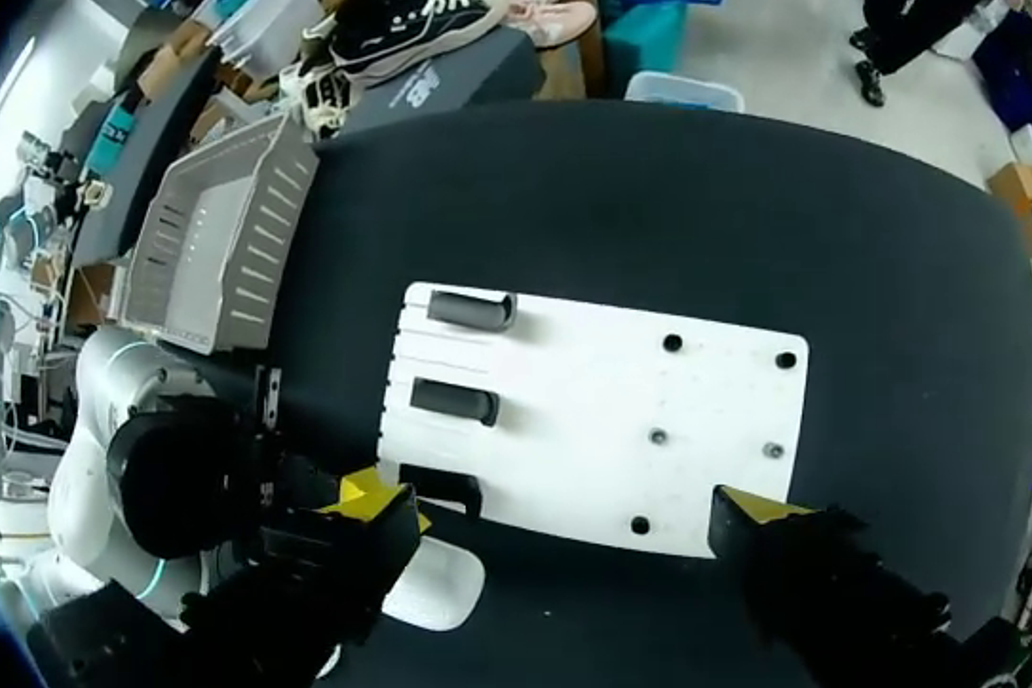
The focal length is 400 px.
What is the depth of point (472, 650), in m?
0.251
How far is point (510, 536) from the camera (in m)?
0.261
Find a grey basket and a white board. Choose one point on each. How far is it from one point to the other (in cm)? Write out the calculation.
Grey basket: at (238, 242), depth ~ 25.9 cm
White board: at (571, 464), depth ~ 25.6 cm
Offset in the image plane ~ 33.8 cm
Depth offset = 25.9 - 25.6 = 0.3 cm
Distance = sqrt(offset in the image plane**2 + depth offset**2) = sqrt(33.8**2 + 0.3**2) = 33.8 cm
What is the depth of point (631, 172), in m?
0.289
